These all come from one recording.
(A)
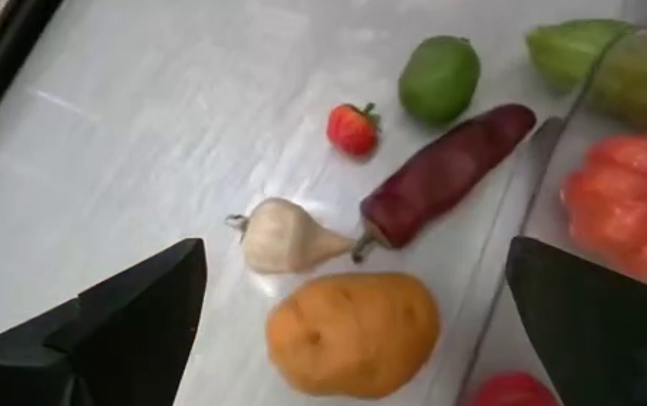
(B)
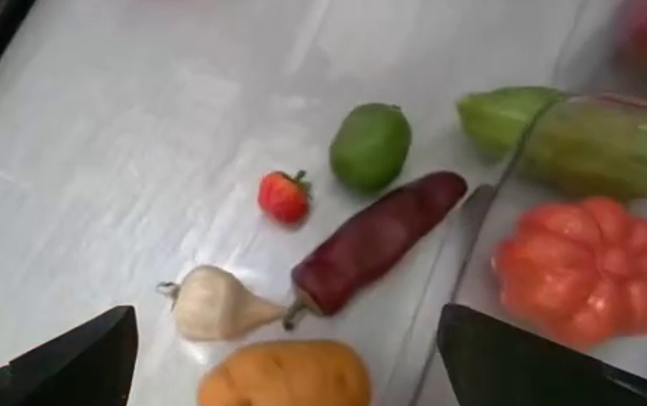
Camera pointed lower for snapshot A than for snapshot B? Yes
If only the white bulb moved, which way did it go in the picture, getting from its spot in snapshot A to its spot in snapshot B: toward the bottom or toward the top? Toward the bottom
